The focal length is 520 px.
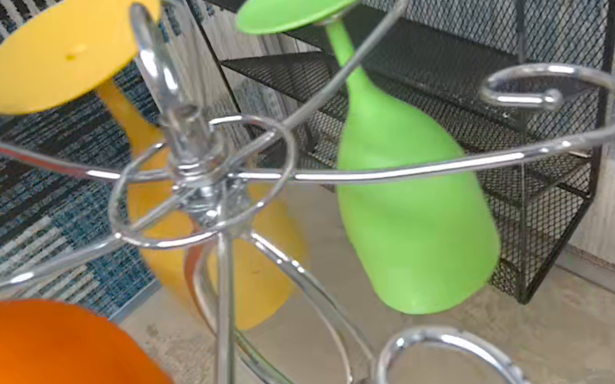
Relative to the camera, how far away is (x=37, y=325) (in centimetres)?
22.0

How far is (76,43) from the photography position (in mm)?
239

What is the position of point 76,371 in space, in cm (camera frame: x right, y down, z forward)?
(-8.5, 6.3, 22.1)

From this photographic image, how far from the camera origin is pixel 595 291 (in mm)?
448

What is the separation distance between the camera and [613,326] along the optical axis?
422mm

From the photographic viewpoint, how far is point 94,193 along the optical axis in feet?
1.950

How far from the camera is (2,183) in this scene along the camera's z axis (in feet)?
1.751

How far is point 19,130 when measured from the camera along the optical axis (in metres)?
0.525

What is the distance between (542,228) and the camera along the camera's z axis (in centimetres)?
41.9

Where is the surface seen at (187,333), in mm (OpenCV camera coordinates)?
(-111, 130, 552)

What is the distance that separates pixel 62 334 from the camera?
0.737 ft
